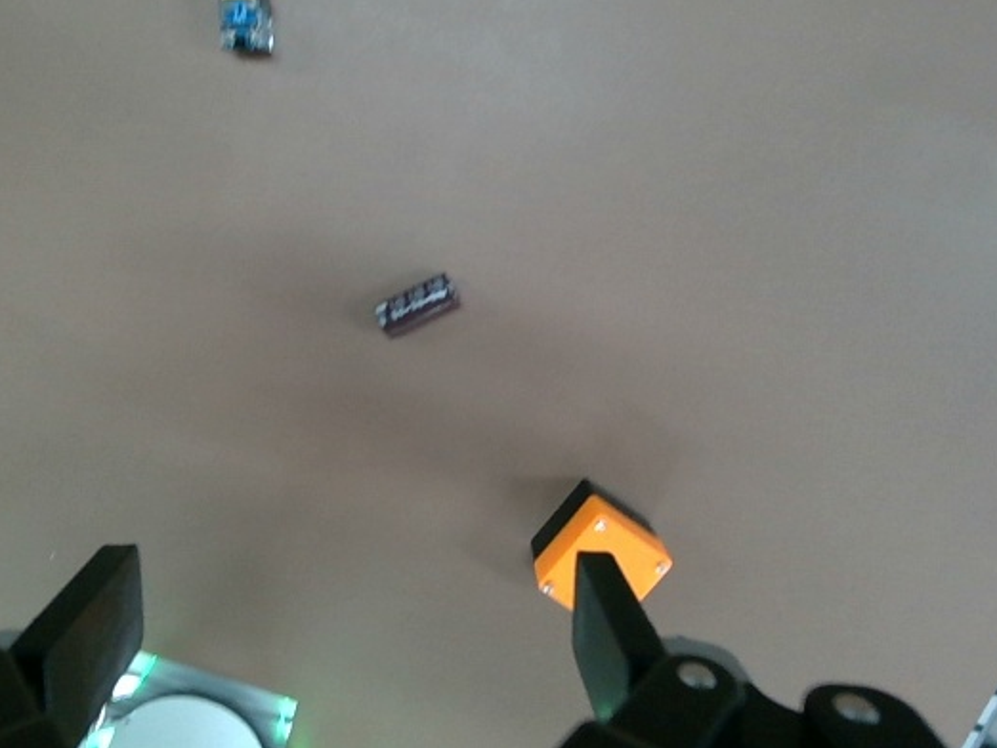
<question>How close are the fingertips to the orange box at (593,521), distance-wise?</question>
<answer>Approximately 17.1 inches.</answer>
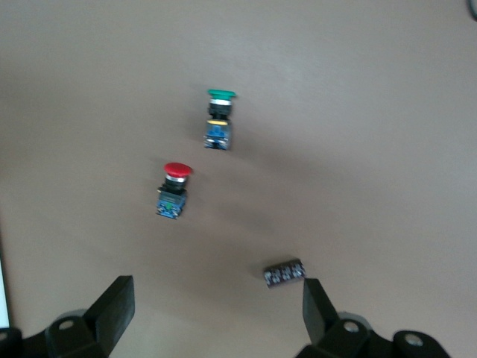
<question>How close are the fingertips to the red button, distance-wise?</question>
<answer>Approximately 10.7 inches.</answer>
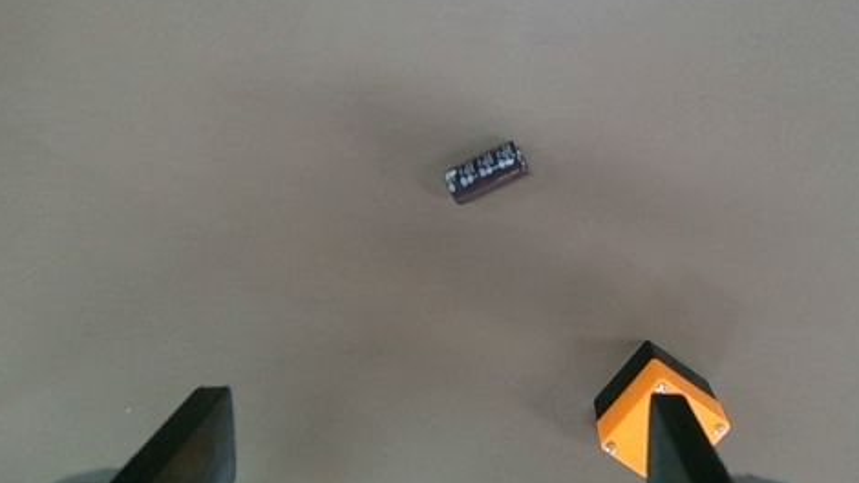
<question>How close are the fingertips to the orange box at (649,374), distance-wise?</question>
<answer>Approximately 17.3 inches.</answer>
